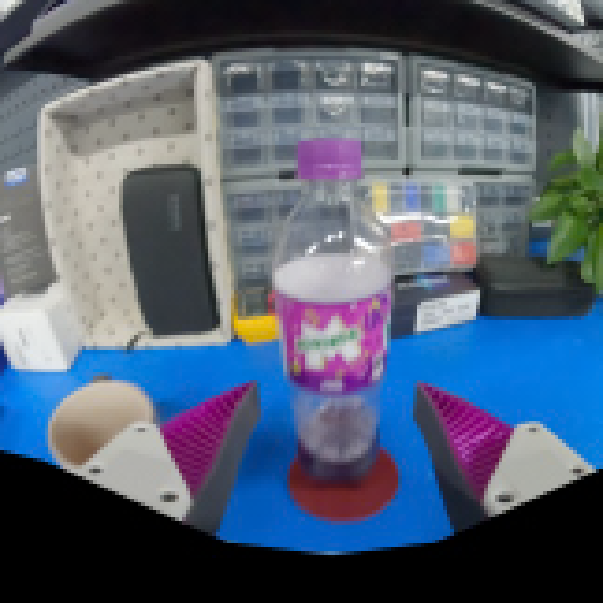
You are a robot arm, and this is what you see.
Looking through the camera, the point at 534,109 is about 40 cm away.
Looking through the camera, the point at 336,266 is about 13 cm away.
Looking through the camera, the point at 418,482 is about 22 cm away.
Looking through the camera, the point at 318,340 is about 14 cm away.
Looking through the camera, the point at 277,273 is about 15 cm away.
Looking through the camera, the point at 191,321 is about 41 cm away.
